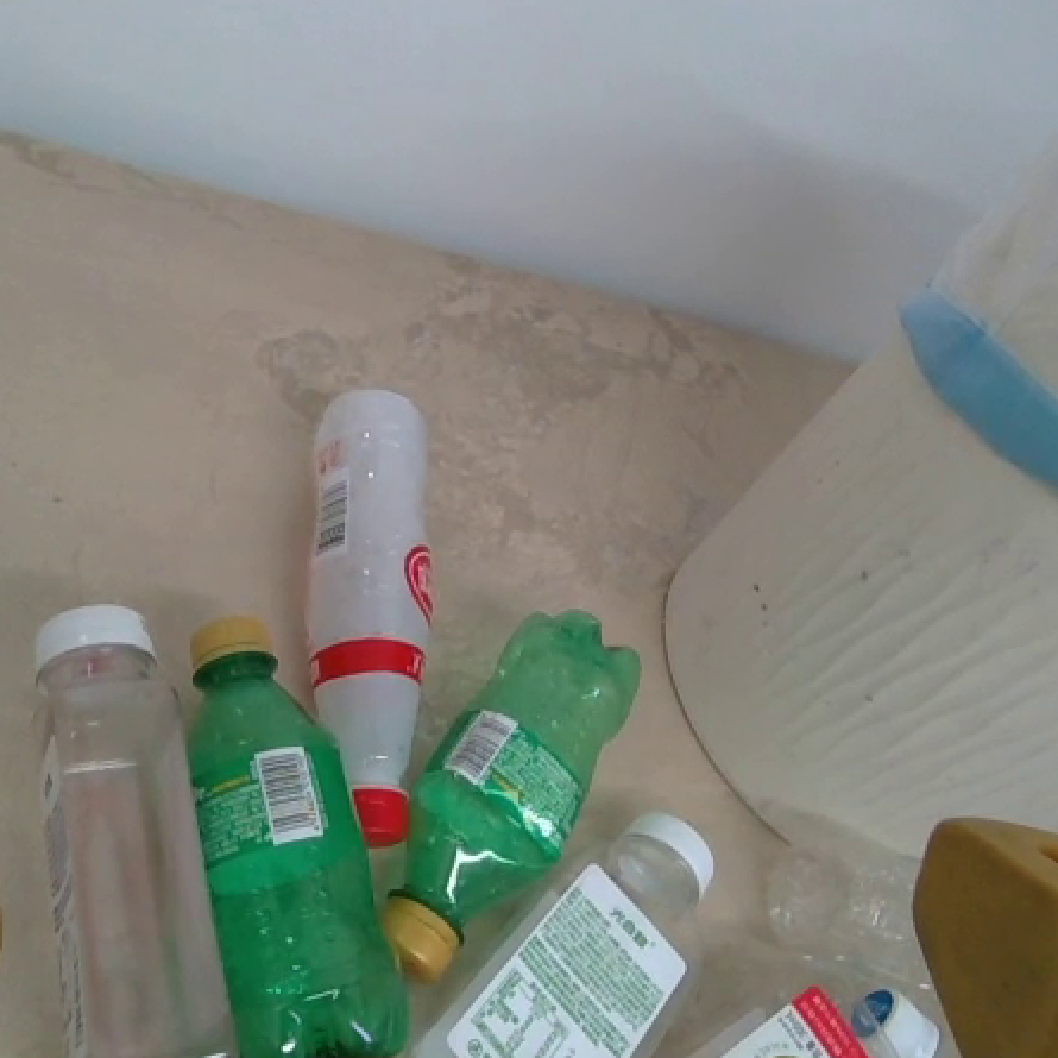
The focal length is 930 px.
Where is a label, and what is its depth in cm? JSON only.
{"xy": [548, 1037], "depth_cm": 31.2}
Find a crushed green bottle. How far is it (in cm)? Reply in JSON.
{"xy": [500, 797], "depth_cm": 34.8}
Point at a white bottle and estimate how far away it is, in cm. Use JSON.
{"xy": [372, 567], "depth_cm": 38.9}
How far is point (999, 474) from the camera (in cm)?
32.3
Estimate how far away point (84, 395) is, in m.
0.442
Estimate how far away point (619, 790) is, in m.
0.437
